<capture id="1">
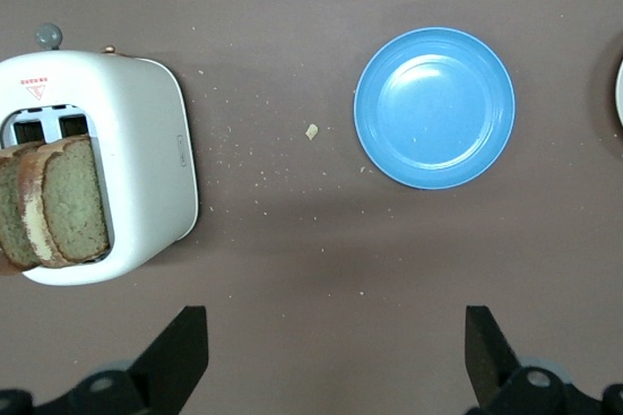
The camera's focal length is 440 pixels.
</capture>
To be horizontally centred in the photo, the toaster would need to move right.
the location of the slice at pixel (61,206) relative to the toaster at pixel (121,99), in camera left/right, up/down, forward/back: 1 in left, 4 in down and 2 in back
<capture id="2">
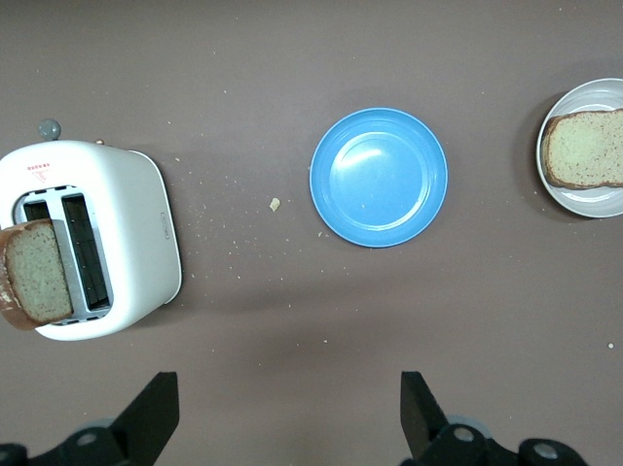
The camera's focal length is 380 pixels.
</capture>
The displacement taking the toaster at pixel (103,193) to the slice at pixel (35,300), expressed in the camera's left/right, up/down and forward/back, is 2 in left, 4 in down and 2 in back.
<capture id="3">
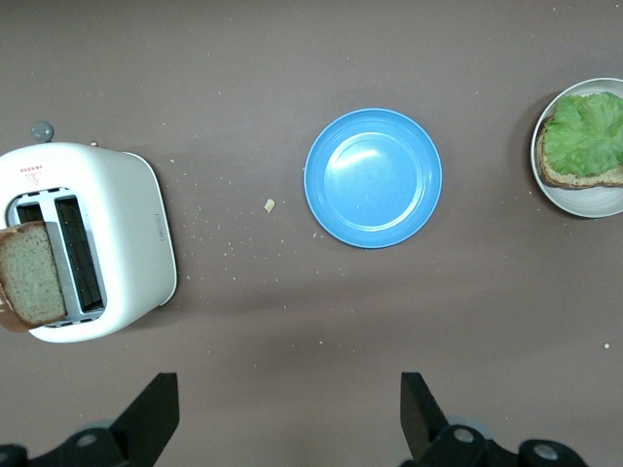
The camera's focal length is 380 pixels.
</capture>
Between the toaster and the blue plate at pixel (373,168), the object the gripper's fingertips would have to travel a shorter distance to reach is the toaster.
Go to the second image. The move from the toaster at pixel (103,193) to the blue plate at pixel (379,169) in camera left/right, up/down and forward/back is 13 in right, 2 in up and 6 in forward.
